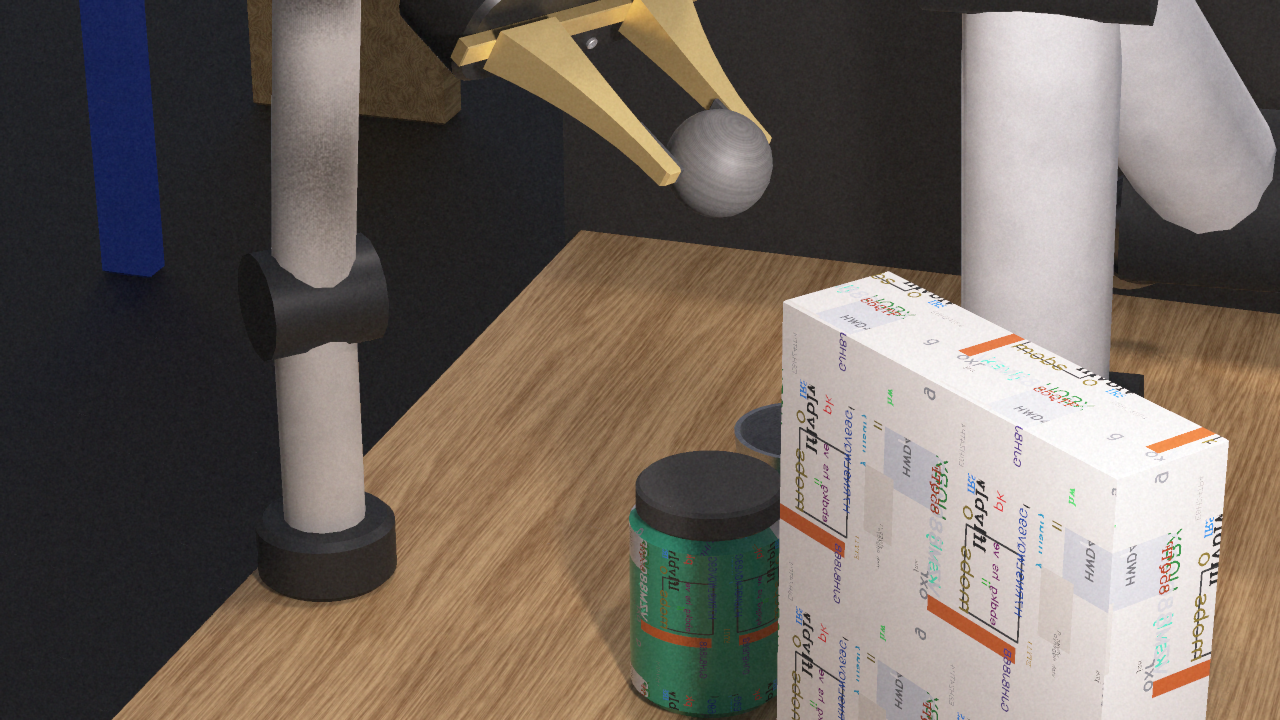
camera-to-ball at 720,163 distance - 1.07 metres.
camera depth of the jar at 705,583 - 1.43 metres.
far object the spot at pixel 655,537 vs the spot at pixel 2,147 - The spot at pixel 2,147.
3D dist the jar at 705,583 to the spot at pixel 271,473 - 1.72 metres.
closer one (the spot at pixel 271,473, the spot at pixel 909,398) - The spot at pixel 909,398.
